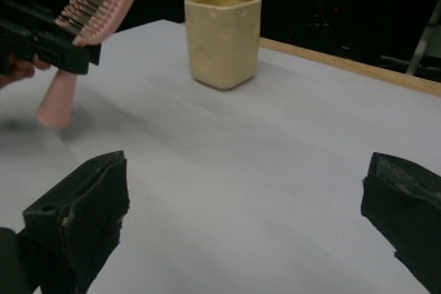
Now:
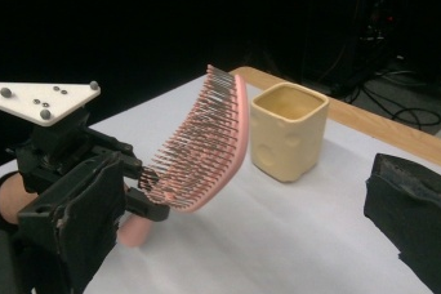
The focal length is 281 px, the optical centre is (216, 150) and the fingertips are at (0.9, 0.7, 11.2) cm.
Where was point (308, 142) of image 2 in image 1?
[243, 41]
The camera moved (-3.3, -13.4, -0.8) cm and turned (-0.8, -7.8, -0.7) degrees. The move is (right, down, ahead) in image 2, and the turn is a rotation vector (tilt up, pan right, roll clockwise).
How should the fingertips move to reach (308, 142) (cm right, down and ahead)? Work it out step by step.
Same point in image 1: (243, 41)
Lens distortion: small
Without the rotation = (243, 41) rotated by (0.8, 7.8, 0.7) degrees = (284, 34)
Disparity in y = 34 − 142 = -108 px
Pixels from centre = 34 − 150 = -116 px
Depth = (focal length × move down − pixels from centre × move ahead) / disparity = (281 × (-13.4) − (-116) × (-0.8)) / (-108) = (-3765.4 − 92.8) / (-108) = -3858.2 / (-108) = 35.7 cm
Right of the camera = (x − centre x) × depth / focal length = (308 − 216) × 35.7 / 281 = 11.7 cm
Down from the camera = (y − centre y) × depth / focal length = (142 − 150) × 35.7 / 281 = -1.0 cm
From the fingertips = (right, down, depth) − fingertips = (11.7, -1.0, 35.7) − (0.9, 0.7, 11.2) = (10.8, -1.7, 24.5) cm
If I closed now, would that point be between the fingertips? no
